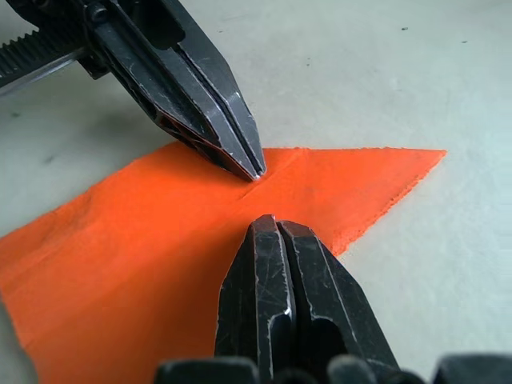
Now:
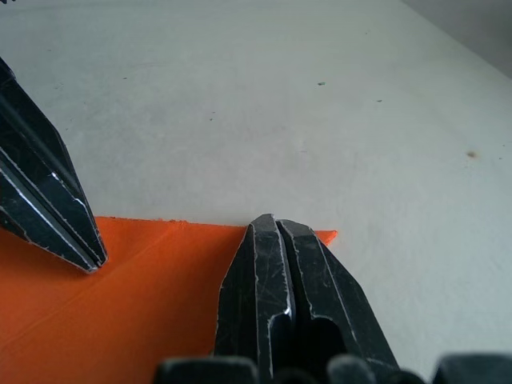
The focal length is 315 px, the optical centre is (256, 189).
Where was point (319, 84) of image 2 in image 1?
[403, 29]
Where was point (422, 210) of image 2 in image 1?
out of view
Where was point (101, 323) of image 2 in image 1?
hidden
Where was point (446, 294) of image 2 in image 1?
out of view
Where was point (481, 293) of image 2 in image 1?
out of view
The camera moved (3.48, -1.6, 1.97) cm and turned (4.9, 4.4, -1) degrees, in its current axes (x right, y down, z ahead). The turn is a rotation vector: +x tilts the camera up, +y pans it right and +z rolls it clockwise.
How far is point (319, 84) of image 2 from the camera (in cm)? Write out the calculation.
Same point in image 1: (403, 29)
Lens distortion: small
Corrected for the turn = (403, 29) rotated by (-4.9, -4.4, 1) degrees = (372, 68)
Shift in x = 372 - 319 = 53 px
Pixels from centre = 372 - 256 = 116 px
Depth = (focal length · move right - pixels from centre · move ahead) / shift = (315 · 3.48 - 116 · 1.97) / 53 = (1096.2 - 228.52) / 53 = 867.68 / 53 = 16.4 cm
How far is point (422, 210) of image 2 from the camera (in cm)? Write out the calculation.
Same point in image 1: out of view, so can't triangulate
Estimated depth ≈ 11.6 cm
